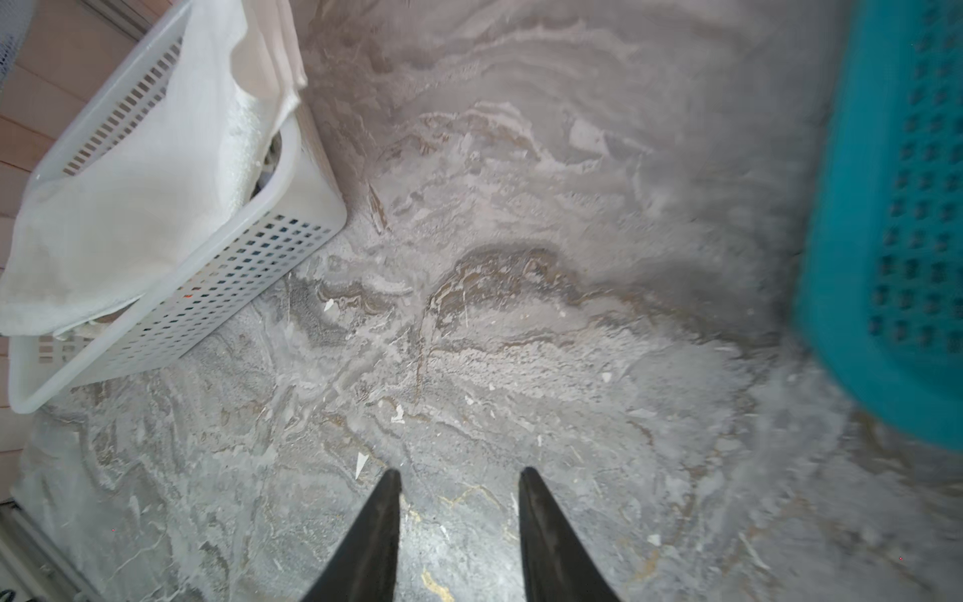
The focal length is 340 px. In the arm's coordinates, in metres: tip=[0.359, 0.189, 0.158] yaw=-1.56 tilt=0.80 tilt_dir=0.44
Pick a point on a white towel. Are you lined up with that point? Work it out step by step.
White towel: pixel (108, 227)
Where the gripper would land if lowered straight down: (542, 427)
Offset right in the picture: about -0.392 m
Offset up in the picture: about 0.168 m
Picture right, in the arm's axes = (cos(yaw), sin(yaw)) = (cos(-1.56), sin(-1.56)) = (0.011, -1.000)
Picture up, in the arm's axes = (-sin(yaw), cos(yaw)) = (1.000, 0.011)
Move = offset right * picture right + offset up * picture up = -0.392 * (0.011, -1.000) + 0.168 * (1.000, 0.011) = (0.164, 0.394) m
Target = tip + move = (0.359, 0.189) + (0.164, 0.394) = (0.523, 0.583) m
Length of the move = sqrt(0.164^2 + 0.394^2) = 0.427 m
Lined up (within 0.02 m)? 0.427 >= 0.02, so no
